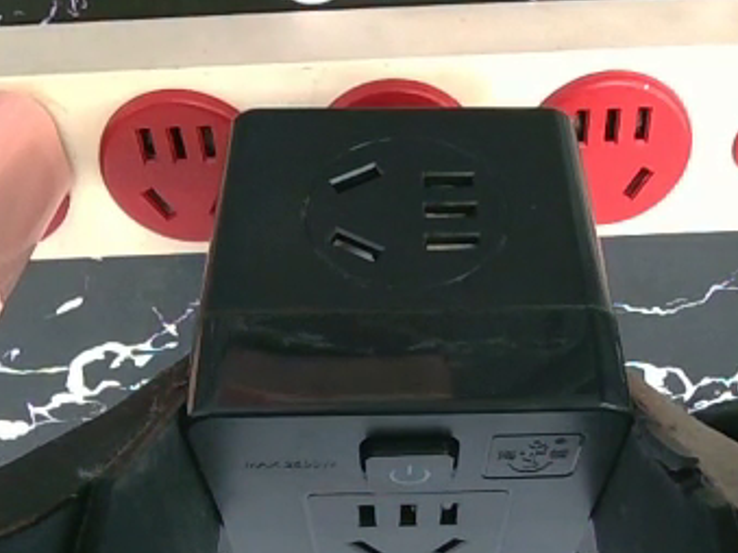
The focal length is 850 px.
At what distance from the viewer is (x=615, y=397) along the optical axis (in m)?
0.109

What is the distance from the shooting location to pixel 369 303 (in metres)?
0.117

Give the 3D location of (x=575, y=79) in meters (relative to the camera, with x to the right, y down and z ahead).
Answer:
(0.042, -0.040, 0.169)

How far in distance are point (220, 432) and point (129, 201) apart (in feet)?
0.297

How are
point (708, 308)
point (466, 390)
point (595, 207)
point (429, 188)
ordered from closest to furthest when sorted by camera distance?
point (466, 390), point (429, 188), point (595, 207), point (708, 308)

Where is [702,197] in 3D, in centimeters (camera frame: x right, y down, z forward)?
(7.4, -1.8, 18.4)

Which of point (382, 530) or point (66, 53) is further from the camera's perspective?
point (66, 53)

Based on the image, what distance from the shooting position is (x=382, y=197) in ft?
0.425

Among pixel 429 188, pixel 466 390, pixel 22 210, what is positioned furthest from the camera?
pixel 22 210

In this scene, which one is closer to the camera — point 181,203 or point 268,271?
point 268,271

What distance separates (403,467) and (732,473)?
0.143 feet

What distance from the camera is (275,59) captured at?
0.562 feet

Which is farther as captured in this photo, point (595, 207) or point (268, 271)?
point (595, 207)

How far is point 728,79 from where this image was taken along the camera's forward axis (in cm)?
16.8

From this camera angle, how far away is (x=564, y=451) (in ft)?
0.377

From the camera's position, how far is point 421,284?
0.391 ft

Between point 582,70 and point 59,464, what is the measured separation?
12.3 cm

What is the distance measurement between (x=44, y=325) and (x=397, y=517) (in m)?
0.160

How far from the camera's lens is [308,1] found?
19.1 cm

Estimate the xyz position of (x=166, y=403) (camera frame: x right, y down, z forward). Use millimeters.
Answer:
(-26, 17, 114)

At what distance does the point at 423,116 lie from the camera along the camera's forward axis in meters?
0.141

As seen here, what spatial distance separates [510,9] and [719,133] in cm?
5.2

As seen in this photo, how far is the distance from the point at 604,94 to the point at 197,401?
0.105 metres
